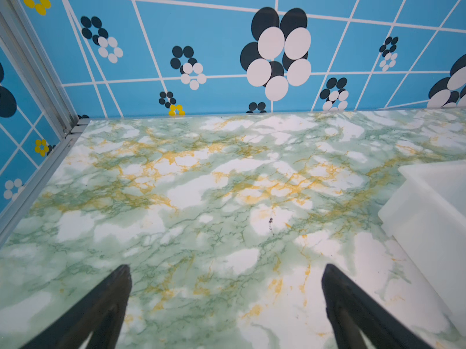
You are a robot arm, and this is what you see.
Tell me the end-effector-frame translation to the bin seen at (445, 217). right by 20.9 centimetres, down by 3.9 centimetres, forward by 7.8 centimetres
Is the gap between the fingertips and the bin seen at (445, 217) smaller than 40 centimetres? yes
